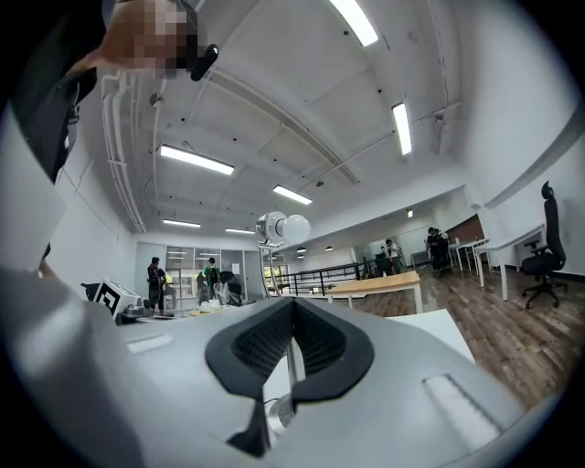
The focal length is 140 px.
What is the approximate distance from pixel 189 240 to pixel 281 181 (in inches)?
161.51

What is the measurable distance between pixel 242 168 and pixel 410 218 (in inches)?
231.13

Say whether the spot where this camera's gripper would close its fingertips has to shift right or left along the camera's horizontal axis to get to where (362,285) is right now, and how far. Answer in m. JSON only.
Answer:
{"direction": "right", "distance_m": 0.908}

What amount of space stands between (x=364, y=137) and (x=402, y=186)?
166.7cm

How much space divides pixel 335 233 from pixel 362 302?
222.8 centimetres

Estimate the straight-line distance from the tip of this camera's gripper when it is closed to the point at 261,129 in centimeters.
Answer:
284.7

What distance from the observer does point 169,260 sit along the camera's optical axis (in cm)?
386.5

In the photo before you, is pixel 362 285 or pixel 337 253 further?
pixel 337 253

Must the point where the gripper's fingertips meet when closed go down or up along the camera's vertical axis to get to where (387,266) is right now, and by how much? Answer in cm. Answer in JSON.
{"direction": "down", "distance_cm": 93.8}

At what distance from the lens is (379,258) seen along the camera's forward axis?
3.542 metres

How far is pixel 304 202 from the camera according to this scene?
3.479 m

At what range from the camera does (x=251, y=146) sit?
2.502m

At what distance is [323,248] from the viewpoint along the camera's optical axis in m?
5.299

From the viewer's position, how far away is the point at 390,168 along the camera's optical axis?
3.156m

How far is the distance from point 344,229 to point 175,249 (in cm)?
597.5

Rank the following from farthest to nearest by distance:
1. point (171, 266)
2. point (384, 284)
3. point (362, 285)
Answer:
point (171, 266), point (362, 285), point (384, 284)

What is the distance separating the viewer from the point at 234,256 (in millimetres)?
5409

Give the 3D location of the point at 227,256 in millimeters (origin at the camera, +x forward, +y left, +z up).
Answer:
(5253, 2852, -1114)

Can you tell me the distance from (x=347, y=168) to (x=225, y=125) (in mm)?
2899

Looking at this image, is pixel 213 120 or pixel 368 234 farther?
pixel 368 234

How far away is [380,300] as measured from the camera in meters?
2.732

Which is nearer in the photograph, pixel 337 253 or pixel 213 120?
pixel 213 120

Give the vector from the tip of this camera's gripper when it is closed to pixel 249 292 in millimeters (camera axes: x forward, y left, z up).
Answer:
(5146, 1918, -2552)

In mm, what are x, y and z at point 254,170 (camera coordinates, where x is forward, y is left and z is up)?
(3195, 1043, 1471)

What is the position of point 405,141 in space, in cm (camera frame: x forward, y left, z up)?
(170.9, -183.5, 148.7)

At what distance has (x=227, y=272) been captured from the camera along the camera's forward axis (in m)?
1.989

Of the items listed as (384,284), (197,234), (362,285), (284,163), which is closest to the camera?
(384,284)
